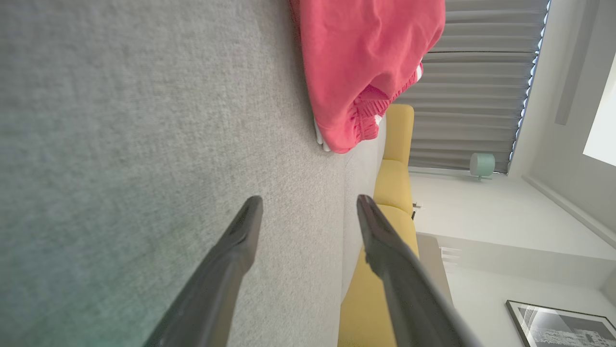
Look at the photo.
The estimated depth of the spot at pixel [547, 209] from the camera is 231.6 cm.
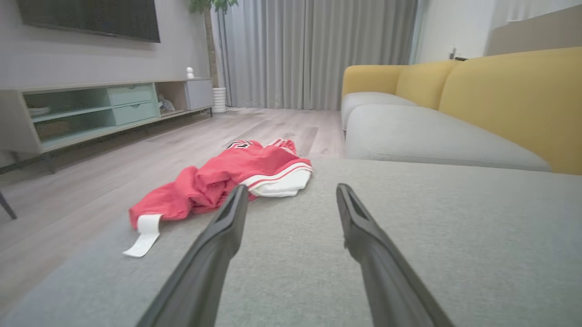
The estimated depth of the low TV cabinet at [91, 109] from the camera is 153.9 cm.
